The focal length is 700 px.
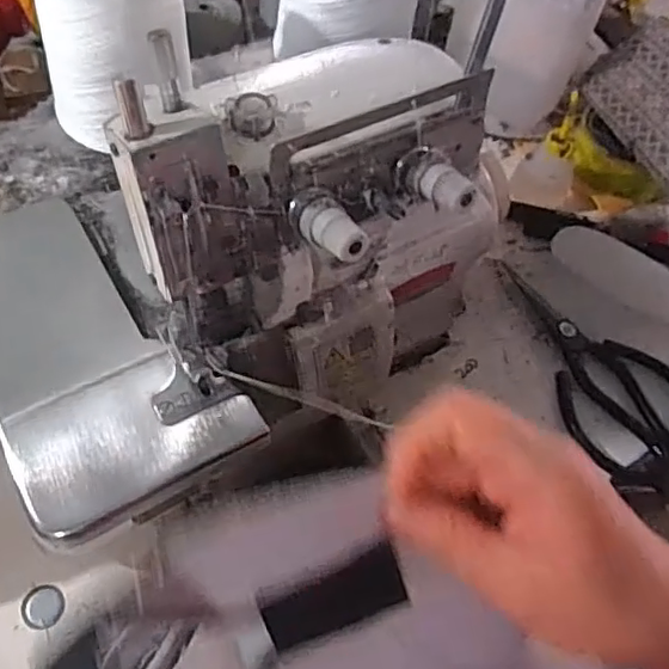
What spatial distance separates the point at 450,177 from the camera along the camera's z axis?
35.7 cm

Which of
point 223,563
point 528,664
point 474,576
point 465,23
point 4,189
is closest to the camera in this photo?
point 474,576

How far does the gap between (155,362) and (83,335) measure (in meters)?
0.049

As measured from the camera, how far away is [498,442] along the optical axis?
0.870 ft

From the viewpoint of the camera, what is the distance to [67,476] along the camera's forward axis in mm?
352

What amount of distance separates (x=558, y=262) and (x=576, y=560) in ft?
1.228

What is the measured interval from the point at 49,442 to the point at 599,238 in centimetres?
44.6

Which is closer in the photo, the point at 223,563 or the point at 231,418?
the point at 231,418

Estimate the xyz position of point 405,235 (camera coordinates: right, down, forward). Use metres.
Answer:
(0.041, -0.060, 0.423)

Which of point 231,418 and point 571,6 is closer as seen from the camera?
point 231,418

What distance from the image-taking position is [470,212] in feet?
1.465

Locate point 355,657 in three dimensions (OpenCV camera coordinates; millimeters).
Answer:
(7, 133, 299)

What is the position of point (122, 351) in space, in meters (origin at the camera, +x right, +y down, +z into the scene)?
(-0.124, 0.010, 0.396)

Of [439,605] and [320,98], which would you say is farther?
[320,98]

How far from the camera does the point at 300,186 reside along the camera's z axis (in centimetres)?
34.9

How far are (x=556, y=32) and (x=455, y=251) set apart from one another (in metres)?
0.247

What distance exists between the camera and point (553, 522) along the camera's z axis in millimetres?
263

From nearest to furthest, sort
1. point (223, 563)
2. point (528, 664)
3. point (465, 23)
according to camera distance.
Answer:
point (528, 664) → point (223, 563) → point (465, 23)

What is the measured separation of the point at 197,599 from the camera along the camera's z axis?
26.4 centimetres

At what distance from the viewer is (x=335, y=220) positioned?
336 millimetres

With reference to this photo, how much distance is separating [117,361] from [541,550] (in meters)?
0.244

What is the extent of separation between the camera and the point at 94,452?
1.184ft

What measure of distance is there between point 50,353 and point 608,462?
0.385 meters
